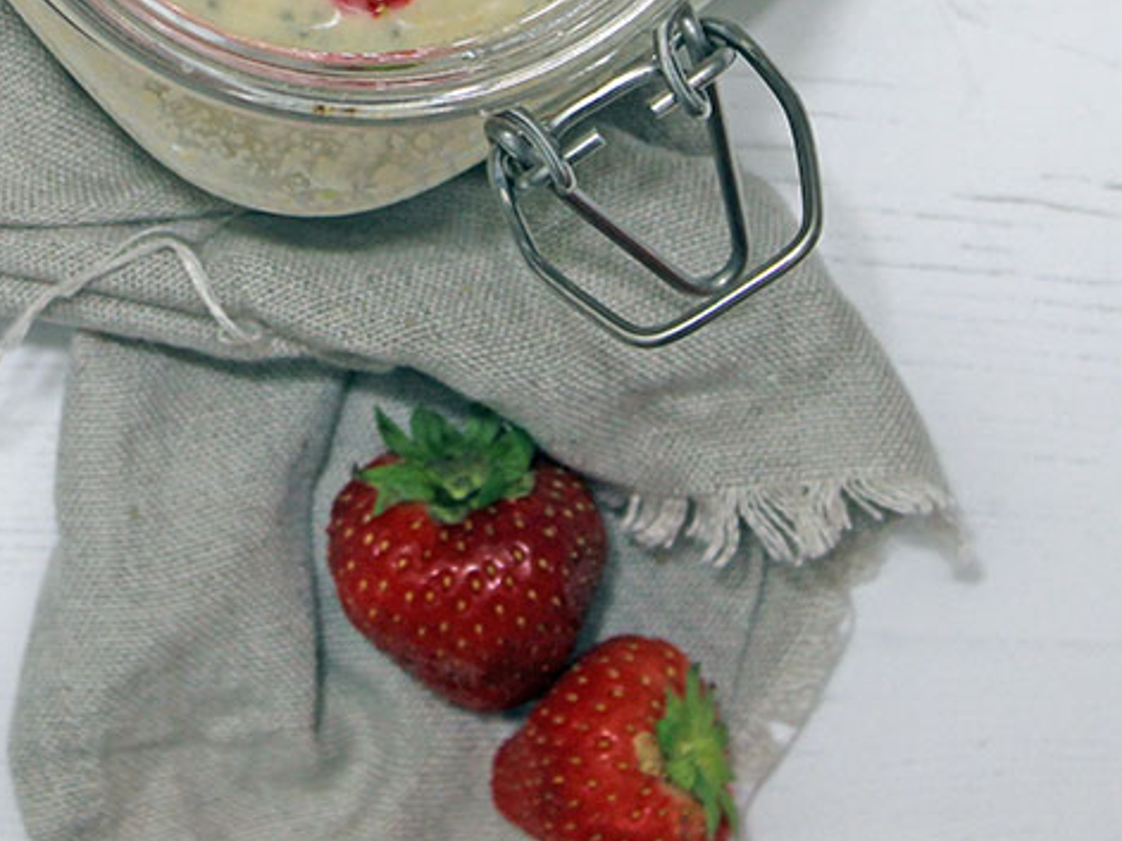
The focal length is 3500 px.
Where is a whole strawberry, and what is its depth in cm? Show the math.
Location: (468, 558)
Endpoints: (384, 415), (532, 696)
Size in the image = sqrt((532 - 384)^2 + (696 - 415)^2) = 318 px
Actual size ≈ 3.9 cm
Distance from the camera = focal length * actual size / size in the image = 3500 * 3.9 / 318 = 42.9 cm
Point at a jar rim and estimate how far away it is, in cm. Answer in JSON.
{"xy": [575, 13], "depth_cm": 39.3}
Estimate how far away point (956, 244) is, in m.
0.453
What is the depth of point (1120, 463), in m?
0.455
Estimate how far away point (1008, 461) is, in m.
0.455
